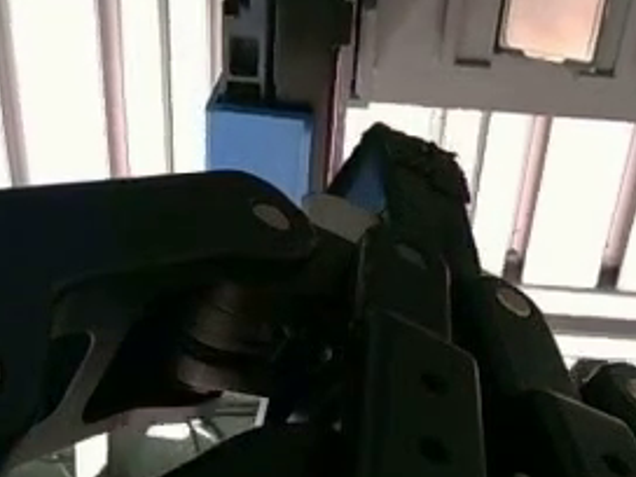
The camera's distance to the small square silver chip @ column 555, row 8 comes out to 30.5 cm.
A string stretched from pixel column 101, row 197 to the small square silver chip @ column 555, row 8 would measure 24.0 cm.
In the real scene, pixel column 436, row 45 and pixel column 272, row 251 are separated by 23.1 cm, point to point.
